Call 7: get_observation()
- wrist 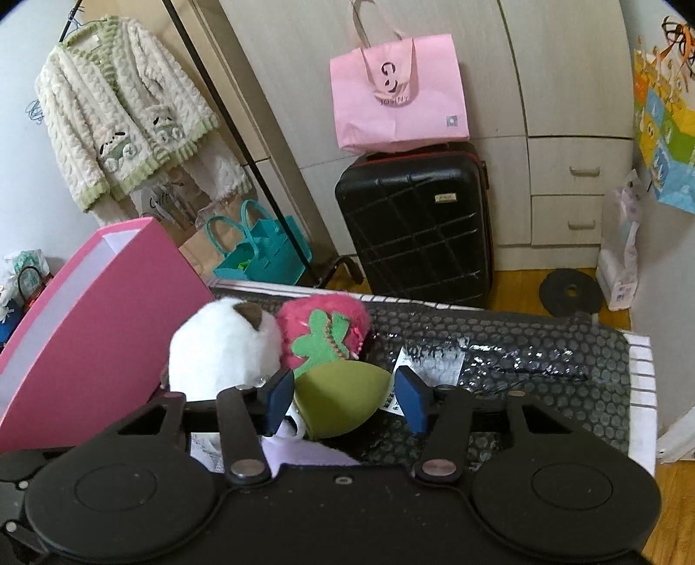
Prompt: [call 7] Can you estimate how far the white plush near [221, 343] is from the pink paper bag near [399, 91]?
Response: 689 mm

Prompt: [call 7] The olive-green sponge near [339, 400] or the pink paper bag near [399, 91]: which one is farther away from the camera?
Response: The pink paper bag

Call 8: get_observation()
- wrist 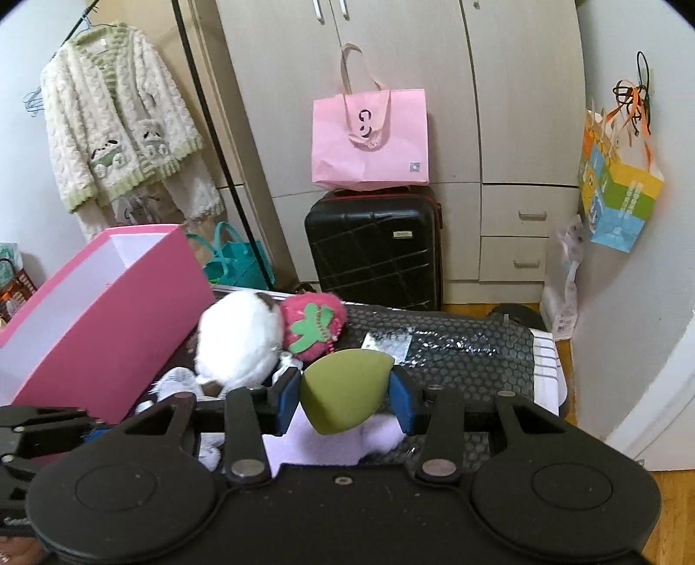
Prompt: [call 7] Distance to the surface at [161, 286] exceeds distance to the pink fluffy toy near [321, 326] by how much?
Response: 63 mm

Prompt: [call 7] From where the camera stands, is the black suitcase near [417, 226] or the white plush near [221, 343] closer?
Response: The white plush

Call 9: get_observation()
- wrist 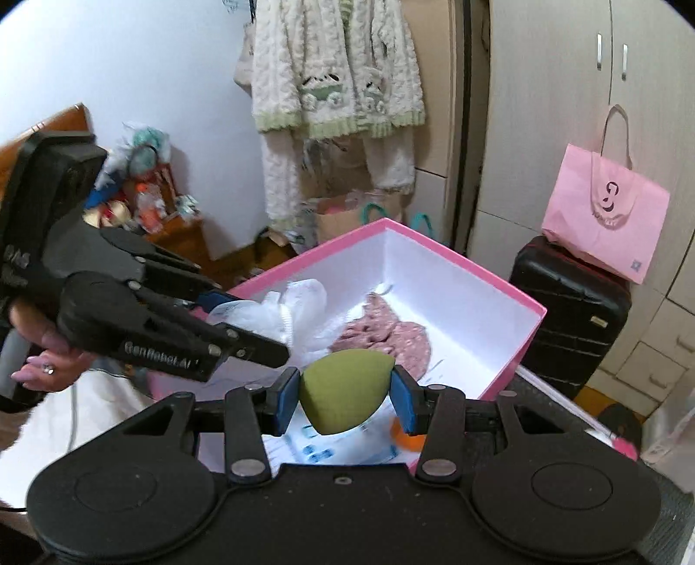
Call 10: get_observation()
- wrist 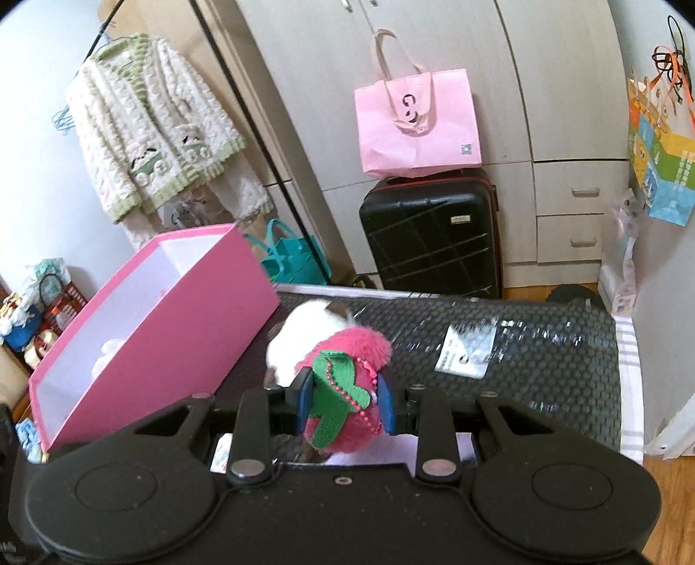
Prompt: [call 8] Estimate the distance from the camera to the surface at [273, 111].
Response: 866 mm

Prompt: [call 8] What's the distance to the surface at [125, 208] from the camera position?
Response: 1282 mm

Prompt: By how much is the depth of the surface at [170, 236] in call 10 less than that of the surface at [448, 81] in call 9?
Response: 468 mm

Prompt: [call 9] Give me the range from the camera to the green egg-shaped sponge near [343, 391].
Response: 136 mm

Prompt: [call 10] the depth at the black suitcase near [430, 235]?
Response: 797 mm

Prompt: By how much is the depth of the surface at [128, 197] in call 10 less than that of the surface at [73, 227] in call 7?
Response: 306 mm

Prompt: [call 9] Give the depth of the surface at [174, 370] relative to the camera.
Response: 140 mm

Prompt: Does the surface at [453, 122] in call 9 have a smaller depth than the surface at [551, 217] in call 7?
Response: No

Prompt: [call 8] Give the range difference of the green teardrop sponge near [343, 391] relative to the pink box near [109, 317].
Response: -102 mm

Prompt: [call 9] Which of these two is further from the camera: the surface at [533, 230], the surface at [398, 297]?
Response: The surface at [533, 230]

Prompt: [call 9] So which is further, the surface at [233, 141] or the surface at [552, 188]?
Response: The surface at [233, 141]

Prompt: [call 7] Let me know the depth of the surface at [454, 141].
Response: 626 mm

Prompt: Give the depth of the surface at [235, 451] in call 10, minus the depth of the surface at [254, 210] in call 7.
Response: -1189 mm

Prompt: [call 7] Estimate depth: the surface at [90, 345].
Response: 196 mm

